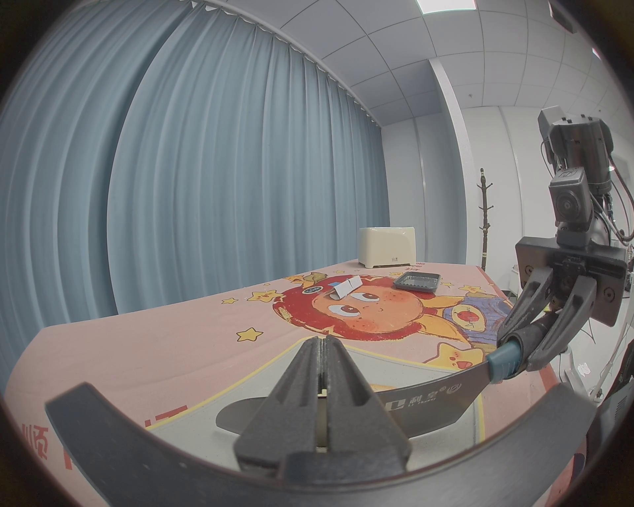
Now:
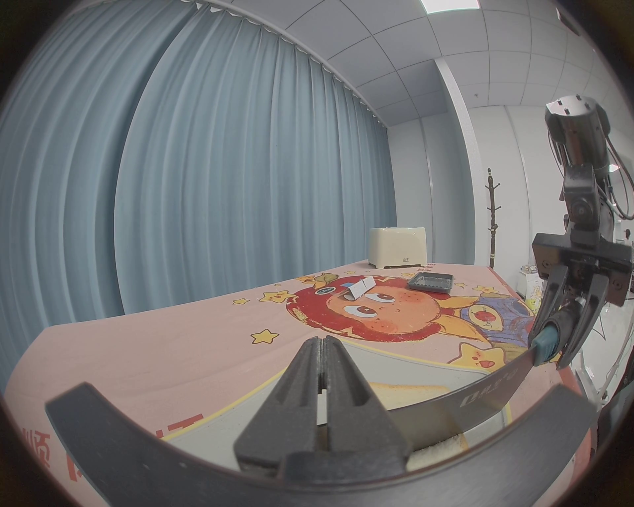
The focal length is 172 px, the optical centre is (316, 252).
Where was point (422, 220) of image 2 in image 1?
[415, 220]
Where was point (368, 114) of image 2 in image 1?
[362, 113]
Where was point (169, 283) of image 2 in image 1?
[161, 283]
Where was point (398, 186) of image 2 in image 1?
[391, 186]
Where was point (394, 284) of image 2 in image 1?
[381, 283]
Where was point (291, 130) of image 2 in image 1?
[283, 130]
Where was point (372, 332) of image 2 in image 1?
[352, 331]
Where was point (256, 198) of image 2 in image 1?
[248, 198]
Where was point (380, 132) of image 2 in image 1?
[374, 131]
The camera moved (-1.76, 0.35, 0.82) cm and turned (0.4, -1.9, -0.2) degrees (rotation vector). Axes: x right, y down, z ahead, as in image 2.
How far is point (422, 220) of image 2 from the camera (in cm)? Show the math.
Match in image 1: (415, 220)
Lens distortion: too large to triangulate
Depth ≈ 243.9 cm
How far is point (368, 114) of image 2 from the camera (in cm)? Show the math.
Match in image 1: (362, 113)
Lens distortion: too large to triangulate
Depth ≈ 207.4 cm
